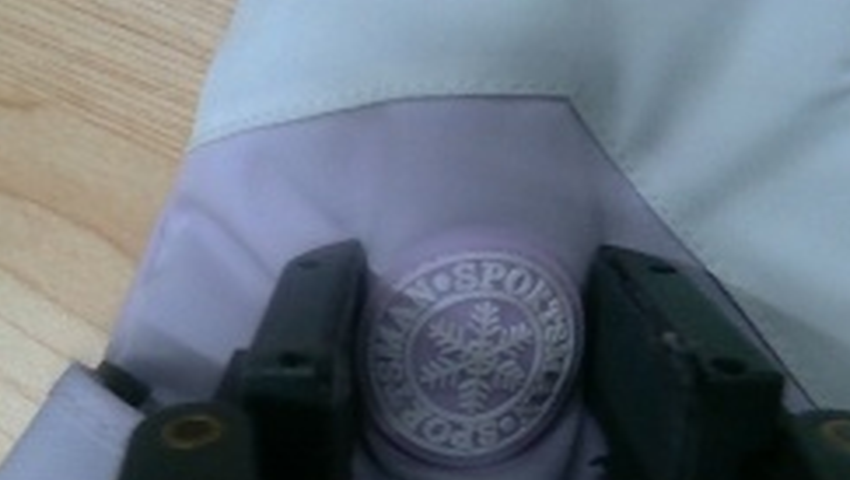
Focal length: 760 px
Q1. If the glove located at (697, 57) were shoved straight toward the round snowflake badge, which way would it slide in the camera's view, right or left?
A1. Left

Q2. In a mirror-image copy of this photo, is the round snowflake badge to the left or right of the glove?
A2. Right

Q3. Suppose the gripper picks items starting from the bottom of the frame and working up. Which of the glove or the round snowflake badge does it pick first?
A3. The round snowflake badge

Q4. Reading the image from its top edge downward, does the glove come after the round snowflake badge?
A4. No

